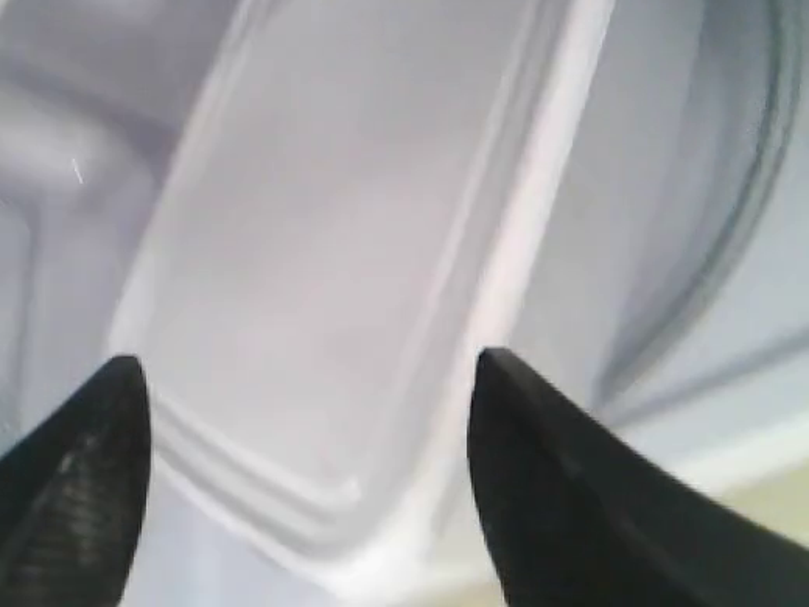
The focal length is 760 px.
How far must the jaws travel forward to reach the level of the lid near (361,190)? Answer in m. about 0.06m
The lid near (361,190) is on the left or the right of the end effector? right
